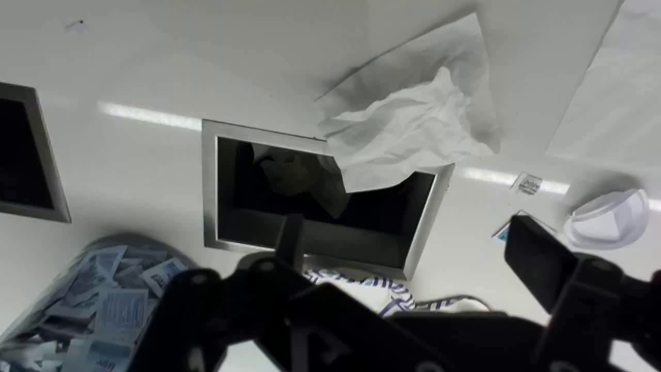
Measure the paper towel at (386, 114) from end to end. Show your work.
Physical size ≈ 17.5 cm
Edge pixels: (324, 134), (488, 82)
Size in the image = √((488 - 324)² + (134 - 82)²) = 172 px
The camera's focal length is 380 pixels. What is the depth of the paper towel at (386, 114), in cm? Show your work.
Depth = focal length · physical size / size in the image = 380 · 17.5 / 172 = 38.7 cm
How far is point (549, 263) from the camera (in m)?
0.128
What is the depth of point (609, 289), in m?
0.099
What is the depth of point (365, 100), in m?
0.396
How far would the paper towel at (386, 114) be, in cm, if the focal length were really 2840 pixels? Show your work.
Depth = focal length · physical size / size in the image = 2840 · 17.5 / 172 = 289.0 cm
